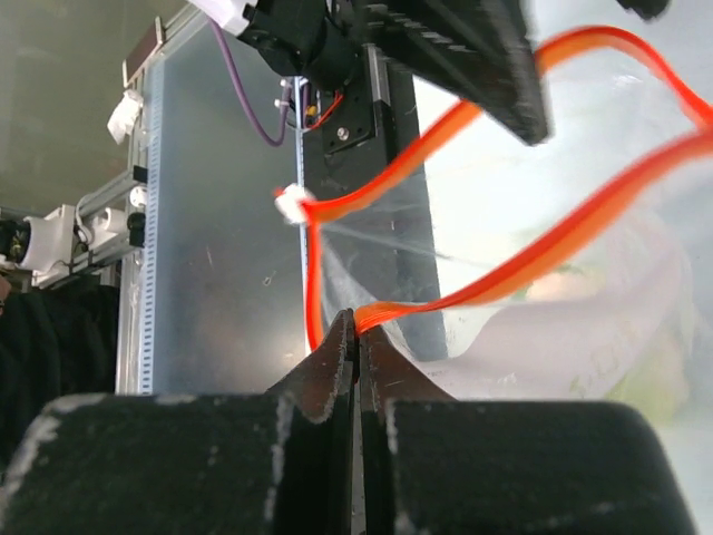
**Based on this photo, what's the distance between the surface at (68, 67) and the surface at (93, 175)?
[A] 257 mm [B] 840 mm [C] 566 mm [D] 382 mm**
C

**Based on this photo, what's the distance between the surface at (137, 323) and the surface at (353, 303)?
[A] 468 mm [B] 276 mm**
A

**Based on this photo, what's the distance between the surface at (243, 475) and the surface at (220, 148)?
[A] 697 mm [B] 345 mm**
A

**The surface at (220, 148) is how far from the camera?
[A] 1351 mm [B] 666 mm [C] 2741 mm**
B

